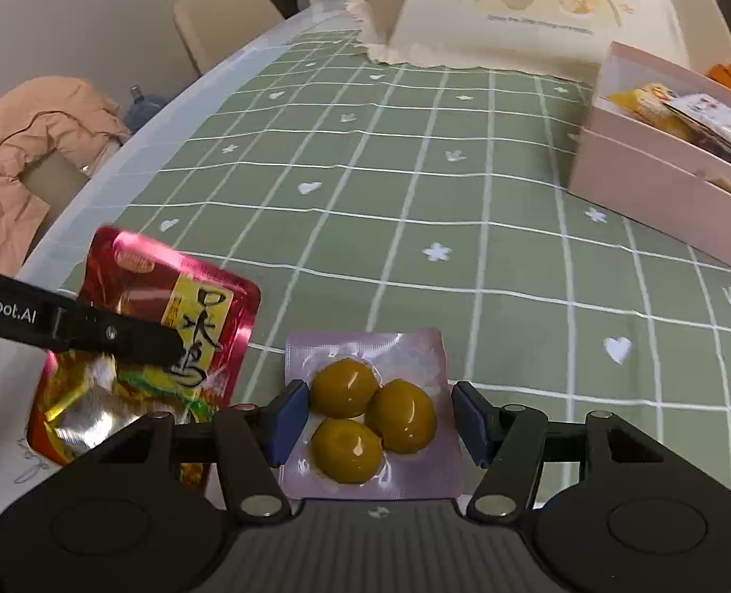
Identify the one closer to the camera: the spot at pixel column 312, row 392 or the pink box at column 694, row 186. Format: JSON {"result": "spot at pixel column 312, row 392"}
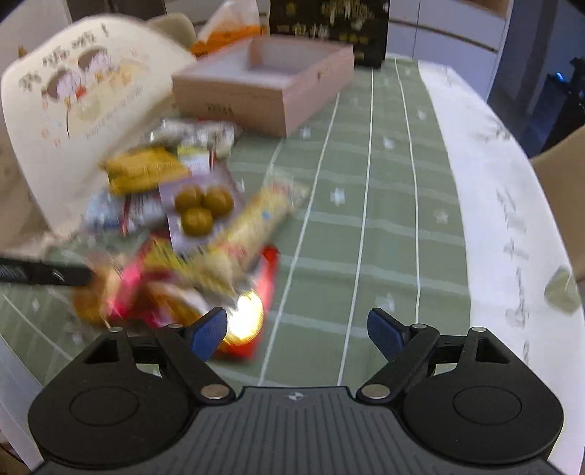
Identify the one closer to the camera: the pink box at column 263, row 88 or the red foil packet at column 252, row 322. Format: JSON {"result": "red foil packet"}
